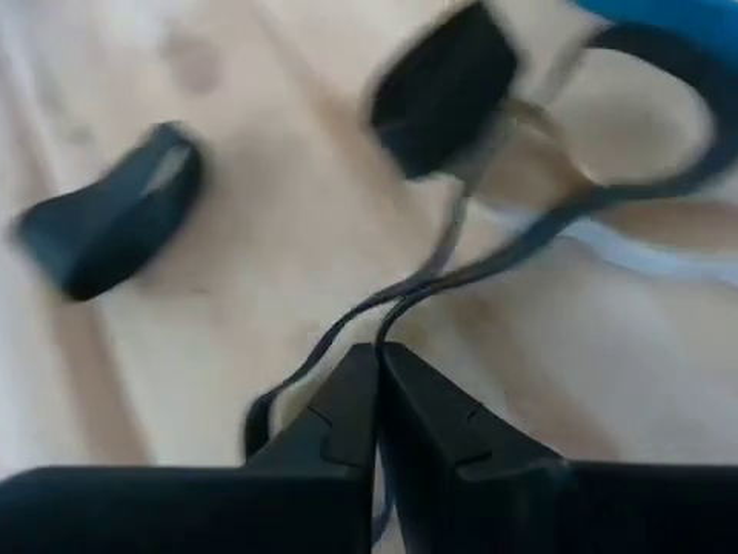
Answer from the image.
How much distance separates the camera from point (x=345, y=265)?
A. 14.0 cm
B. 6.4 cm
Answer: A
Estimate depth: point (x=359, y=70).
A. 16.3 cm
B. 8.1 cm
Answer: A
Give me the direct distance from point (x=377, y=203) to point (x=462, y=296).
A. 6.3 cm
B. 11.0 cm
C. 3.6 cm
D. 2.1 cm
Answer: C
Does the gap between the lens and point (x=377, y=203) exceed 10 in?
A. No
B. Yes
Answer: A
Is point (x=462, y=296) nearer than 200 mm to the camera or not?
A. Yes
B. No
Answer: A
